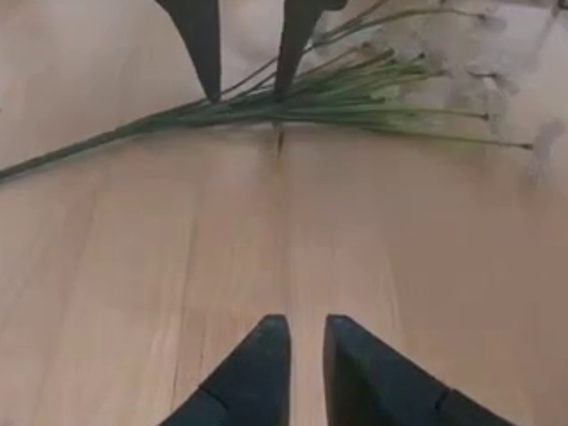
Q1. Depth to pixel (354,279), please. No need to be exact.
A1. Approximately 26 centimetres.

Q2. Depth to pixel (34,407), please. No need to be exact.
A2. Approximately 19 centimetres.

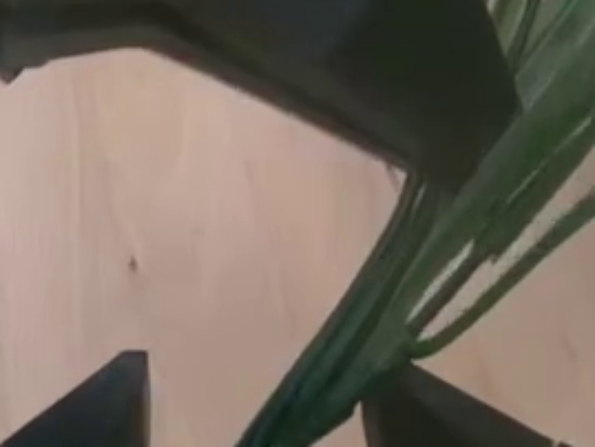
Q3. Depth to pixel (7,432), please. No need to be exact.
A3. Approximately 21 centimetres.

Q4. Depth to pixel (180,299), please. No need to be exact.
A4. Approximately 22 centimetres.

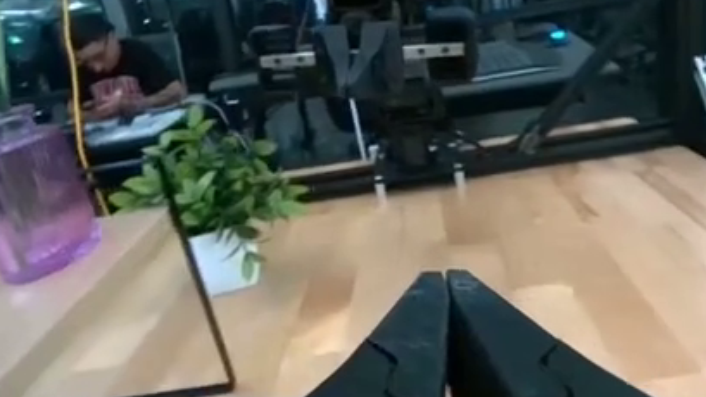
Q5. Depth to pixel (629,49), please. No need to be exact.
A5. Approximately 74 centimetres.

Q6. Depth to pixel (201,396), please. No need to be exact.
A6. Approximately 42 centimetres.

